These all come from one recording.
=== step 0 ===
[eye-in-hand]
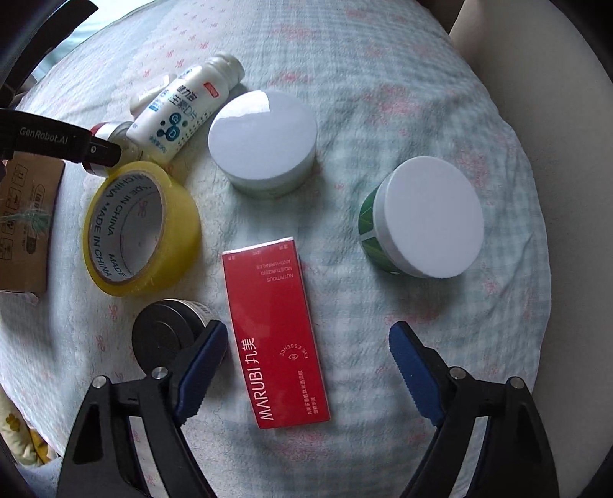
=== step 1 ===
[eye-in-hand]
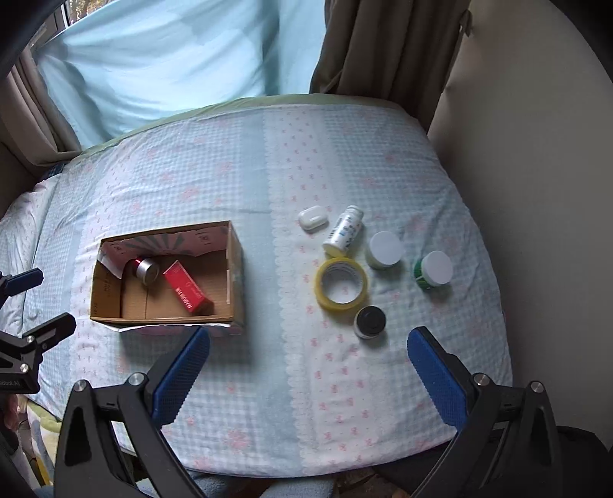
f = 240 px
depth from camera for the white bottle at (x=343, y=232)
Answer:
About 416 millimeters
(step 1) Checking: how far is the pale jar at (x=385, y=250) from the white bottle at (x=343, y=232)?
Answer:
About 84 millimeters
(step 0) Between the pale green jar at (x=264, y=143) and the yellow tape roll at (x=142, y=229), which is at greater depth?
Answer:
The yellow tape roll
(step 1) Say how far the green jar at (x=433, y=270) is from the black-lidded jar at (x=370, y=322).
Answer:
About 153 millimeters
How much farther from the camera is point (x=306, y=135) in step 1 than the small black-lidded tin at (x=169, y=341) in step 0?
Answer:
453 millimeters
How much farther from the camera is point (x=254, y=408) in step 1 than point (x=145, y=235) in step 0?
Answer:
190 millimeters
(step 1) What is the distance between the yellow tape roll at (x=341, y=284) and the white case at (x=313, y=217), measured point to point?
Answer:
About 140 millimeters
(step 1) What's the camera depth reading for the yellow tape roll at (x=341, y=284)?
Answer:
About 428 millimeters
